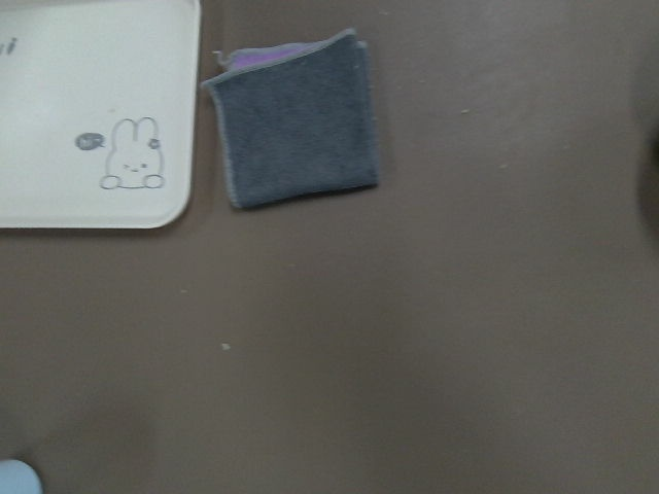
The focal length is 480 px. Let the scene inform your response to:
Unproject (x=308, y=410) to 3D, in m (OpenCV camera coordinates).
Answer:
(-0.018, 0.129, 0.372)

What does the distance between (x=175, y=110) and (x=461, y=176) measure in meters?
0.248

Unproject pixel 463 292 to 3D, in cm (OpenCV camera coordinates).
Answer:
(10.0, 3.6, 35.9)

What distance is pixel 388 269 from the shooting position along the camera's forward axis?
37.1cm

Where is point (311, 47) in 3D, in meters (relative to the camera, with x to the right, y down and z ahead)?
(-0.016, -0.161, 0.387)

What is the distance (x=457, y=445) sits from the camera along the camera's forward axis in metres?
0.351

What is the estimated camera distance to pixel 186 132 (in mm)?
408

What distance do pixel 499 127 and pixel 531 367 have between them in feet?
0.596

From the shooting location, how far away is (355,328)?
0.371 meters

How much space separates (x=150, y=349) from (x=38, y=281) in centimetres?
12.5

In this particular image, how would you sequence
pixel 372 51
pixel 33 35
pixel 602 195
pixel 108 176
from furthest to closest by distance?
pixel 33 35
pixel 108 176
pixel 372 51
pixel 602 195

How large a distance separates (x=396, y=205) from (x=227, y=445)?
9.24 inches

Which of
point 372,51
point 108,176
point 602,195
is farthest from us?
point 108,176

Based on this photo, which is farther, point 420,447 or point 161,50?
point 161,50

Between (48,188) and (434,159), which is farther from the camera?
(48,188)

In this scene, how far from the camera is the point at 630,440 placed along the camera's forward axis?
331 millimetres

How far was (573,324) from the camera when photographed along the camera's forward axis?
13.55 inches

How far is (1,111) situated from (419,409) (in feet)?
1.506

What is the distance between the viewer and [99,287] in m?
0.413

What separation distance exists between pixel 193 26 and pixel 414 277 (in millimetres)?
288

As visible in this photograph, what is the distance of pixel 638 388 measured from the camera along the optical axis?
33.3 cm

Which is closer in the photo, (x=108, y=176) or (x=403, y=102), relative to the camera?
(x=403, y=102)

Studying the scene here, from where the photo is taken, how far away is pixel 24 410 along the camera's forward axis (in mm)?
416
